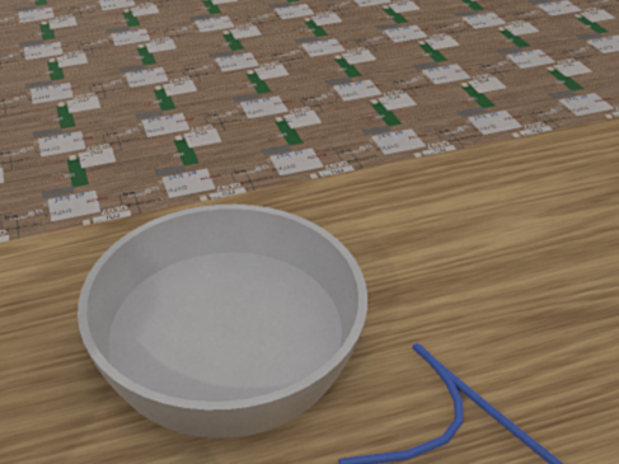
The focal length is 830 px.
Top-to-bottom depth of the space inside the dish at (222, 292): 2.6cm
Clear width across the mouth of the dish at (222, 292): 13.6cm
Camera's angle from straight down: 50 deg
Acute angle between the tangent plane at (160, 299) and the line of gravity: 90 deg
